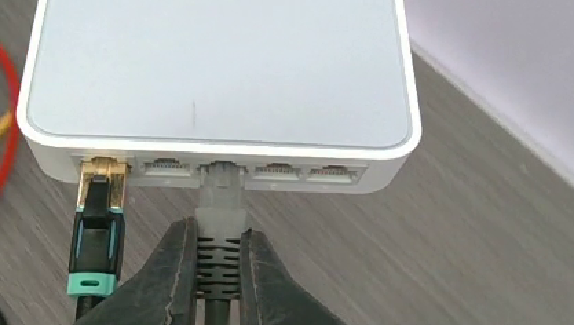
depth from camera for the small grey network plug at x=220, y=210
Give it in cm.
14.5 cm.
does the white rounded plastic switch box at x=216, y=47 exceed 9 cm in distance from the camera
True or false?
True.
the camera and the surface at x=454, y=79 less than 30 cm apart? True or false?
False.
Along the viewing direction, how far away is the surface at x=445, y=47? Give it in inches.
19.7 in.
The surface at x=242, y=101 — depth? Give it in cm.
15.1 cm.
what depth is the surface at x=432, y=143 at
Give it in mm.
446 mm.
